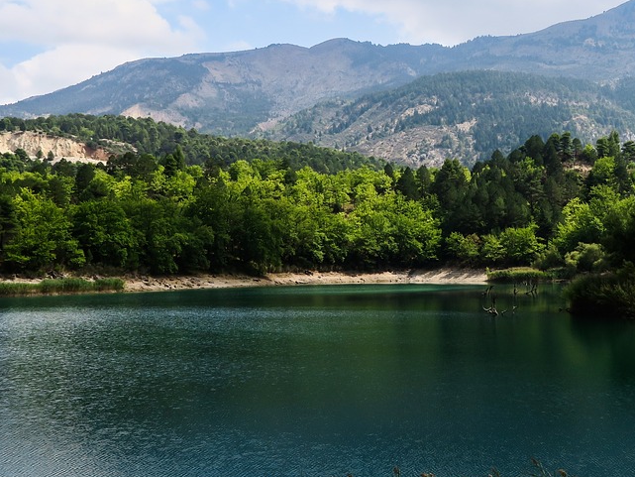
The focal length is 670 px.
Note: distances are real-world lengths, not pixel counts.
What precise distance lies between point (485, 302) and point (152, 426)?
2015 inches

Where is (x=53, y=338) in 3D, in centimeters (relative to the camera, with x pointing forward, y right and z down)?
(4352, -1544, 588)

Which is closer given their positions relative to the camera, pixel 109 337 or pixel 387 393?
pixel 387 393

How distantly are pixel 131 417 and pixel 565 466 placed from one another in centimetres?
1427

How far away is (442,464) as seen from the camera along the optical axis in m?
17.3

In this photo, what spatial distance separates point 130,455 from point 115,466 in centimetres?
89

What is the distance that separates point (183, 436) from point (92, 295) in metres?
65.8

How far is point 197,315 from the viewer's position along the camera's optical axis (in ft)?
189

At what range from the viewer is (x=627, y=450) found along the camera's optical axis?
59.0ft

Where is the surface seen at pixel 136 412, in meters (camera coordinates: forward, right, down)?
(24.73, -6.06, 5.92)

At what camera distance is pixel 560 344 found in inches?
1513

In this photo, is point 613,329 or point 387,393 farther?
point 613,329

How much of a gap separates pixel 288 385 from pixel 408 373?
5.60m

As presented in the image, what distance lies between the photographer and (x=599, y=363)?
1250 inches

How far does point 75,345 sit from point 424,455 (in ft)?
91.2

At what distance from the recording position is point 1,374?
3211 centimetres

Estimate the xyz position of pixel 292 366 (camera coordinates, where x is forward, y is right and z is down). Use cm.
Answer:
(3307, -100, 608)

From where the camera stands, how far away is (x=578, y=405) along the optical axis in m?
23.6

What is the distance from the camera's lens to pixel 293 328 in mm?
48075

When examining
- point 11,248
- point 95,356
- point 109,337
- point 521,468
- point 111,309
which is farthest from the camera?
point 11,248

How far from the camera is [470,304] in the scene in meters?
66.7

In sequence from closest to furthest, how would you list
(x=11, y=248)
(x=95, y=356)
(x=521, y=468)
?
(x=521, y=468), (x=95, y=356), (x=11, y=248)
